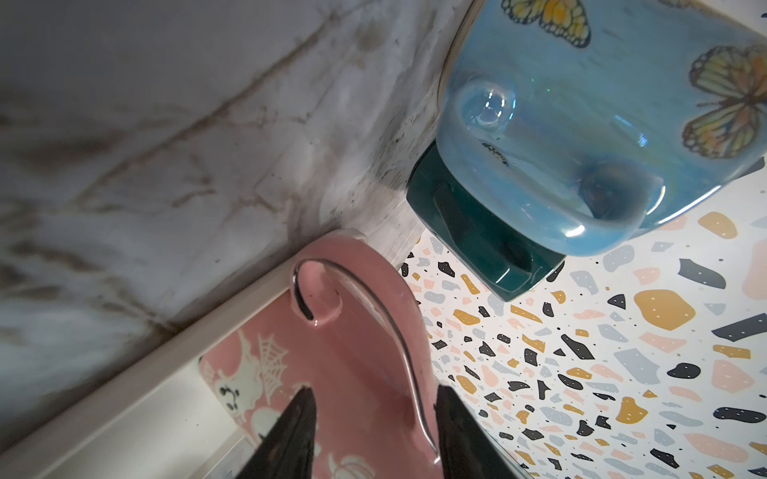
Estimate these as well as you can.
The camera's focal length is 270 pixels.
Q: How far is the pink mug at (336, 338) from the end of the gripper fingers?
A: 3.4 centimeters.
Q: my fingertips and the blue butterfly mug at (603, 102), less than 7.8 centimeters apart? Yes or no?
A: No.
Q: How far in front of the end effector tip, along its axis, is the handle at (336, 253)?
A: 2.6 centimeters.
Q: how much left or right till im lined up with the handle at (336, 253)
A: Left 1.4 centimeters.
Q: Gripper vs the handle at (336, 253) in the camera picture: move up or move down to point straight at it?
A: Up.
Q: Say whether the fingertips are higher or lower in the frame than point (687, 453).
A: Higher.
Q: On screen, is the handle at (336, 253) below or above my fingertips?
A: Above.
